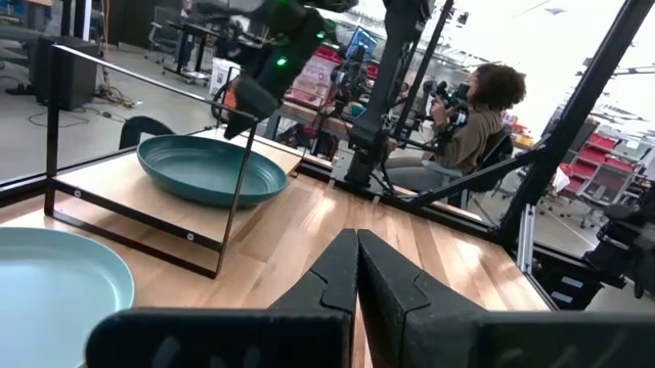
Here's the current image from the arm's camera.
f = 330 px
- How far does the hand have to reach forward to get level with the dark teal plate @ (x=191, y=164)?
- 37cm.
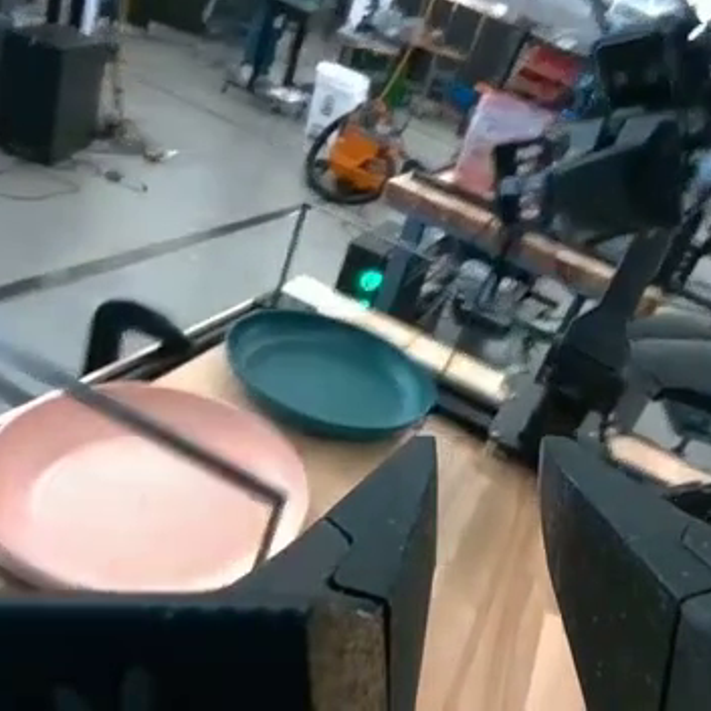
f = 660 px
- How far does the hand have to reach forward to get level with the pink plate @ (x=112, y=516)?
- 25cm.
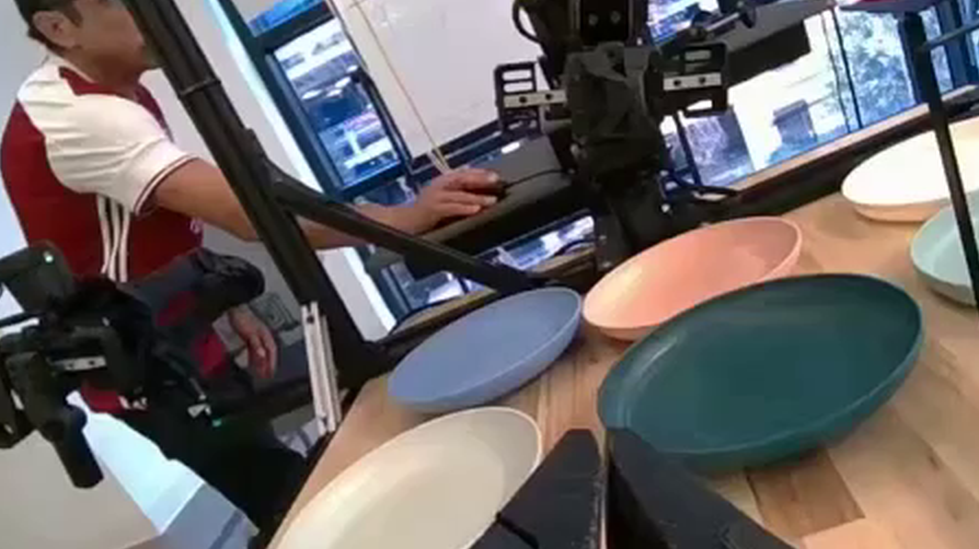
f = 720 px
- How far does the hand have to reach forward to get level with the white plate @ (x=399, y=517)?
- 33cm.
